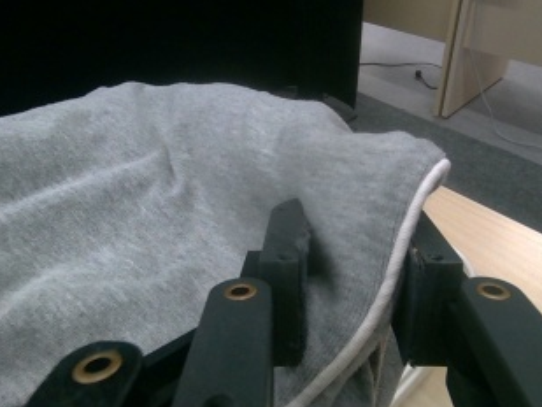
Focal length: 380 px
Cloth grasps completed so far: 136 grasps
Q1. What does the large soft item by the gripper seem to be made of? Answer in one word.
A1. Fabric

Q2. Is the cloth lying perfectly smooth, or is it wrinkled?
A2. The cloth is wrinkled, with some soft creases in it.

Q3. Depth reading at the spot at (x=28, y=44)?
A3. It's 99.6 cm away.

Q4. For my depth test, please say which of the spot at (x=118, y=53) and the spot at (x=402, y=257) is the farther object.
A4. That would be the spot at (x=118, y=53).

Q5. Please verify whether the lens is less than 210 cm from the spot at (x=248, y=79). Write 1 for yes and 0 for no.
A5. 1

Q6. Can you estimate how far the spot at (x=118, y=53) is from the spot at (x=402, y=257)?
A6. roughly 122.4 cm

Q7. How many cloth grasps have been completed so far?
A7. So far, 136 grasps have been completed.

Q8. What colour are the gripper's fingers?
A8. The gripper's fingers are black.

